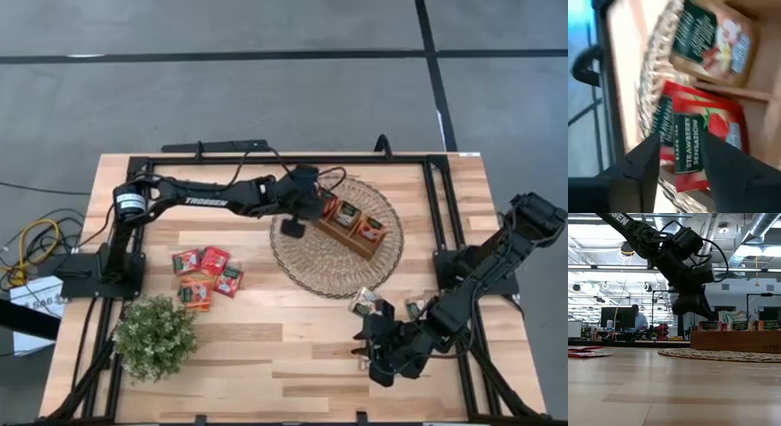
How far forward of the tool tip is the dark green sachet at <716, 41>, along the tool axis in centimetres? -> 6.7
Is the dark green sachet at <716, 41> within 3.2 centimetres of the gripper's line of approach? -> no
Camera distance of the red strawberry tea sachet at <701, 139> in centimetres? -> 10.4
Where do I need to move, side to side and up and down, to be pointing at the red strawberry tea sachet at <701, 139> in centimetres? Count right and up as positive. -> [+1.0, +0.4]
